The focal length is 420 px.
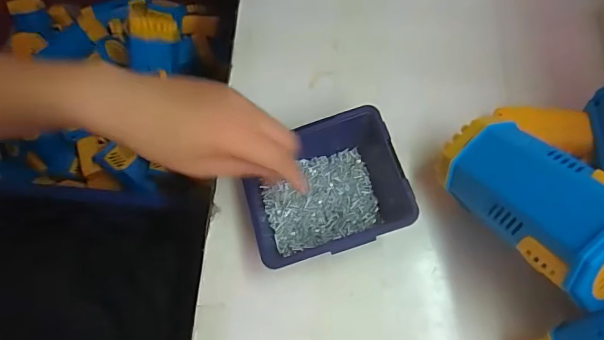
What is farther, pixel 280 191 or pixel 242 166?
pixel 280 191

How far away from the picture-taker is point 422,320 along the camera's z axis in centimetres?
33.3

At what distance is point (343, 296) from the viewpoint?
346mm

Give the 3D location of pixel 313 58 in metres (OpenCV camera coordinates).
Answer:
(0.012, -0.117, 0.453)

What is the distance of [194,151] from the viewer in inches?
10.58

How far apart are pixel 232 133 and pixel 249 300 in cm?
15.4

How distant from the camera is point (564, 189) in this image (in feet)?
0.872

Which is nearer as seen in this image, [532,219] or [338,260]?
[532,219]

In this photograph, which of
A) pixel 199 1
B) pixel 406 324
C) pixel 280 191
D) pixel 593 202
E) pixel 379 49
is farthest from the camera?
pixel 199 1

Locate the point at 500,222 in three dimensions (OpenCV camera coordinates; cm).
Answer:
(14.0, 3.7, 29.1)

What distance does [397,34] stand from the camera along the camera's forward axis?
1.479ft

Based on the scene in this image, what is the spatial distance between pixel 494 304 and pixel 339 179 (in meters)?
0.166

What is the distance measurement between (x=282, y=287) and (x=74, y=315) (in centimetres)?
20.5

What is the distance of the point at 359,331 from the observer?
0.335 m

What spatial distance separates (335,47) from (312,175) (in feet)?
0.521

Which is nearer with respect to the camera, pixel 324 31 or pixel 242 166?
pixel 242 166

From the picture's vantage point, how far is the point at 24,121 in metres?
0.276

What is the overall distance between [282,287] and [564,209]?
21.8 cm

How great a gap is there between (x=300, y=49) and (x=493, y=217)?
0.267 meters

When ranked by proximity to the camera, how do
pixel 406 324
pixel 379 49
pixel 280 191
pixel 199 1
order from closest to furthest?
pixel 406 324, pixel 280 191, pixel 379 49, pixel 199 1

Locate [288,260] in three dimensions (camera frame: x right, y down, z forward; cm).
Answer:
(-1.0, 6.9, 32.2)

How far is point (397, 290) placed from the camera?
34.5 cm

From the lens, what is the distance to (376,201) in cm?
36.9
